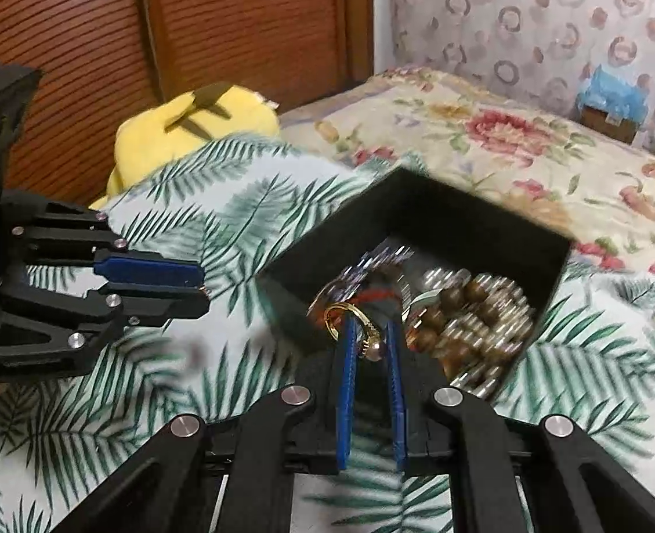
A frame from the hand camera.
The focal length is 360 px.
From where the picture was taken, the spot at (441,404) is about 7.6 cm away.
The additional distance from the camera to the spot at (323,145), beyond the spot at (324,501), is 71.8 cm.
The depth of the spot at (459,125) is 98.5 cm.
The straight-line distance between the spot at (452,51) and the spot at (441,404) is 219.4 cm.
